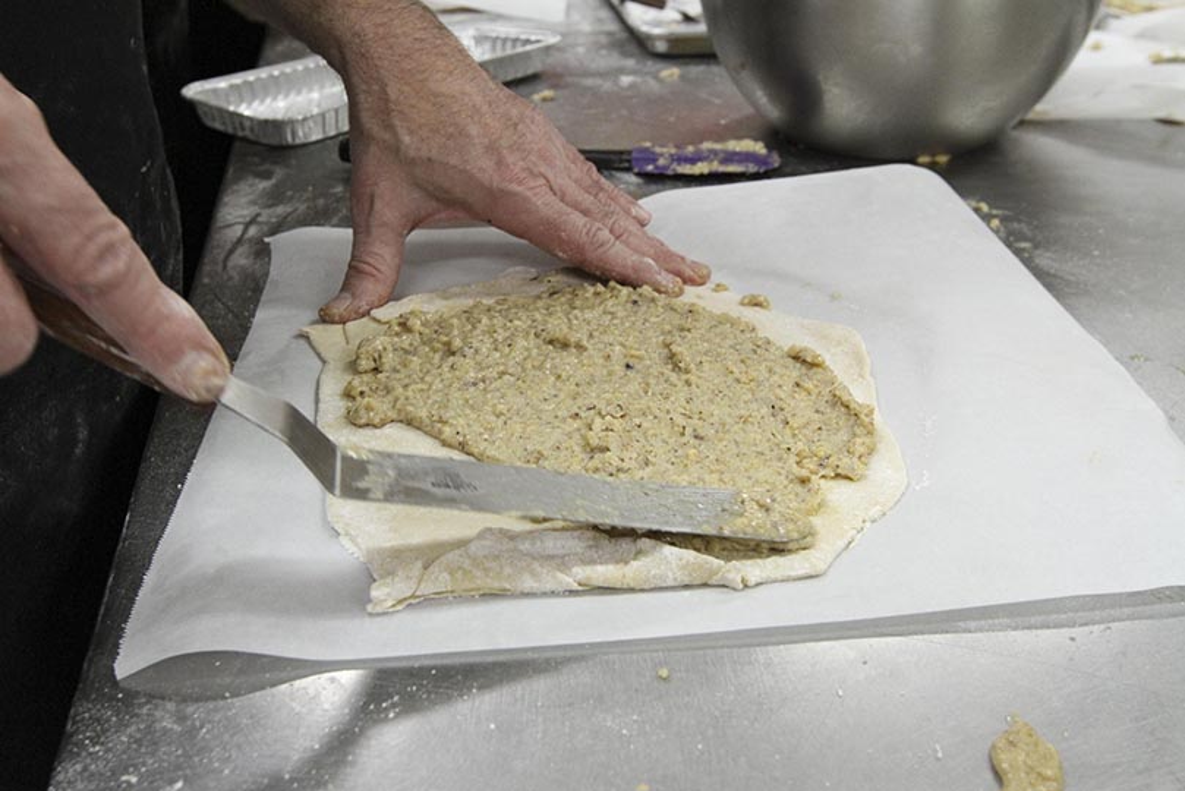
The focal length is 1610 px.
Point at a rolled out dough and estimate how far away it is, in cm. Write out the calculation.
Location: (573, 550)
Edge pixels: (327, 501), (903, 475)
Apparent size = sqrt((903 - 327)**2 + (501 - 475)**2) = 577 px
Real size ~ 22.6 cm
Depth = focal length * real size / apparent size = 1610 * 22.6 / 577 = 63.1 cm
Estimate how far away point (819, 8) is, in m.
0.848
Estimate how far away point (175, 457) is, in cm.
68.8
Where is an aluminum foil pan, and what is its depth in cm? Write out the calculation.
Location: (322, 91)
Edge pixels: (199, 114), (557, 41)
Apparent size = sqrt((557 - 199)**2 + (114 - 41)**2) = 365 px
Real size ~ 22.3 cm
Depth = focal length * real size / apparent size = 1610 * 22.3 / 365 = 98.4 cm
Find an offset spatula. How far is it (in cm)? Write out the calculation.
Location: (434, 472)
Edge pixels: (41, 325), (774, 542)
Apparent size = sqrt((774 - 41)**2 + (542 - 325)**2) = 764 px
Real size ~ 28.8 cm
Depth = focal length * real size / apparent size = 1610 * 28.8 / 764 = 60.7 cm
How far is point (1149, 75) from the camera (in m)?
1.015
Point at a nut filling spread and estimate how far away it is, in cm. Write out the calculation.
Location: (623, 399)
Edge pixels: (359, 346), (873, 447)
Apparent size = sqrt((873 - 359)**2 + (447 - 346)**2) = 524 px
Real size ~ 22.8 cm
Depth = focal length * real size / apparent size = 1610 * 22.8 / 524 = 70.1 cm
